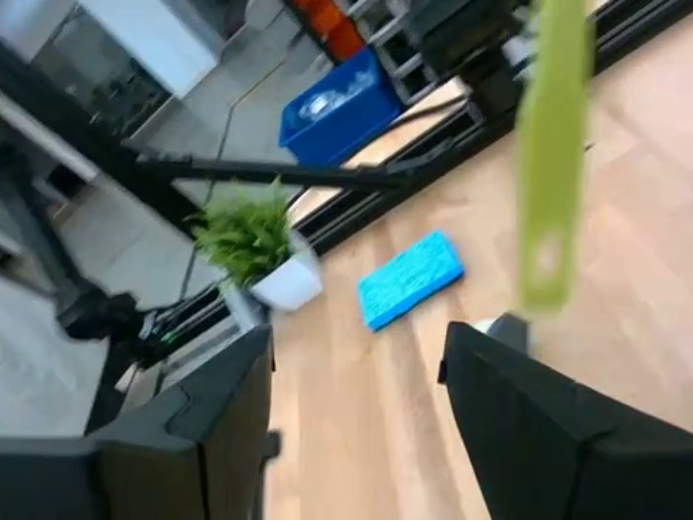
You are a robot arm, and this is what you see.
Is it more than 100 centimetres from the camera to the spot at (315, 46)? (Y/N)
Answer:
Y
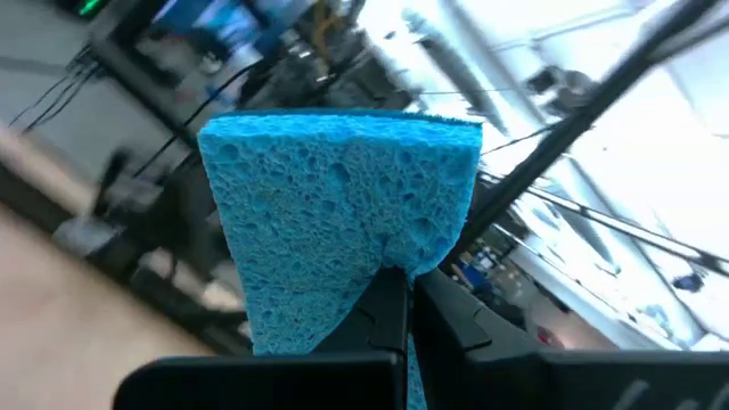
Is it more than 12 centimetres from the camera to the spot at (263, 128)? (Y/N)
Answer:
N
